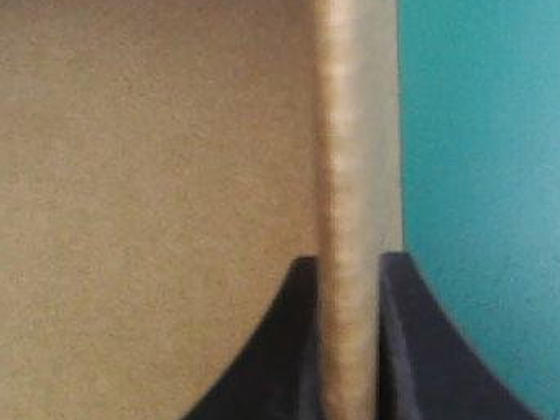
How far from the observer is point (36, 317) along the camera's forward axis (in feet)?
0.77

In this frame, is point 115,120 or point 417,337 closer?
point 417,337

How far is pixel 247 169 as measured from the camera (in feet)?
0.69

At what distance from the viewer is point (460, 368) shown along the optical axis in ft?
0.29

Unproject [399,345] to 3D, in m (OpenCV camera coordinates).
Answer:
(0.014, 0.015, 0.093)

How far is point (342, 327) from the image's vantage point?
0.300ft

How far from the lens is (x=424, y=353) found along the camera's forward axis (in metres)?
0.09

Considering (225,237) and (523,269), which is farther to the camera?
(523,269)

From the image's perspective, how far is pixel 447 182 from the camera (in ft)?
1.38

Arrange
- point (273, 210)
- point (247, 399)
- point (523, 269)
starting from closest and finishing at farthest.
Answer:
point (247, 399)
point (273, 210)
point (523, 269)

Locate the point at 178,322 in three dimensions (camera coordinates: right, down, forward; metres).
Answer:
(-0.027, 0.029, 0.224)

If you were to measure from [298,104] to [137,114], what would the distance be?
0.04 meters

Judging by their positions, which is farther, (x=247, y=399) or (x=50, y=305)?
(x=50, y=305)

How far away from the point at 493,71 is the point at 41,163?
0.917ft

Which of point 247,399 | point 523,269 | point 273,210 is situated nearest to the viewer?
point 247,399

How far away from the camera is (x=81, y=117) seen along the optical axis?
21.9cm

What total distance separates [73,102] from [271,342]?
14.1 centimetres

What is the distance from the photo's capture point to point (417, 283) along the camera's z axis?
0.11 m

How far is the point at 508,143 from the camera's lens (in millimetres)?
414

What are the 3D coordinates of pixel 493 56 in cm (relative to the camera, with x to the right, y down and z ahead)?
(11.7, -8.3, 43.2)

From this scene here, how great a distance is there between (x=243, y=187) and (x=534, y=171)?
0.773ft

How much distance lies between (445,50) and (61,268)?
0.929ft

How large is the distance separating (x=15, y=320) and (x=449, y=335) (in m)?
0.17
